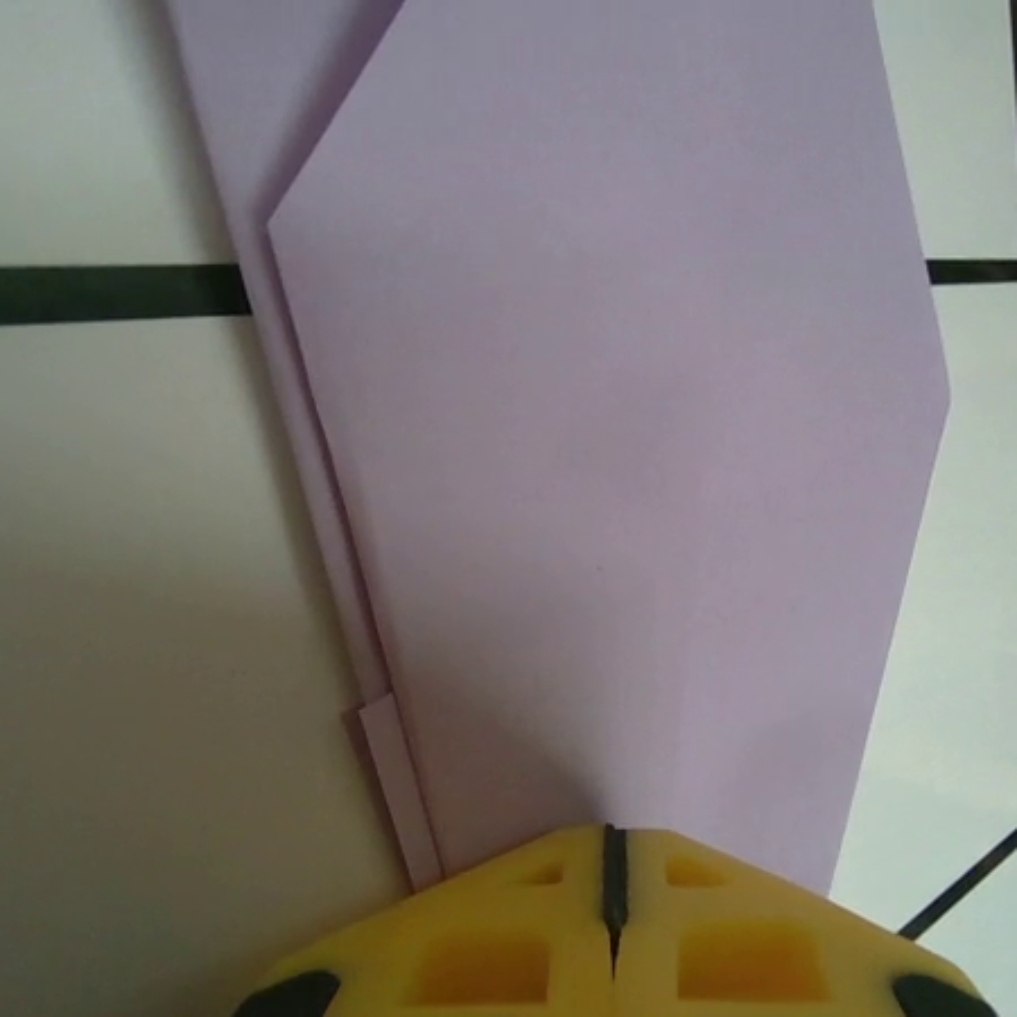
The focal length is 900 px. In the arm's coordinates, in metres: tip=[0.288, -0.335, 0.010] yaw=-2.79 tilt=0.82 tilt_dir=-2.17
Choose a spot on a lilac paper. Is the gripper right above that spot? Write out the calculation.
Lilac paper: pixel (602, 272)
Where the gripper would land: (589, 862)
Gap right in the picture ≈ 0.001 m
Gap up in the picture ≈ 0.063 m
Picture right, in the arm's axes = (cos(yaw), sin(yaw)) = (cos(-2.79), sin(-2.79)) = (-0.939, -0.344)
Picture up, in the arm's axes = (-sin(yaw), cos(yaw)) = (0.344, -0.939)
Move = gap right × picture right + gap up × picture up = 0.001 × (-0.939, -0.344) + 0.063 × (0.344, -0.939) = (0.021, -0.060) m
Target = tip + move = (0.288, -0.335) + (0.021, -0.060) = (0.309, -0.395) m
Distance to move = √(0.021² + (-0.060)²) = 0.064 m
Lined up (within 0.02 m)? 0.064 ≥ 0.02, so no
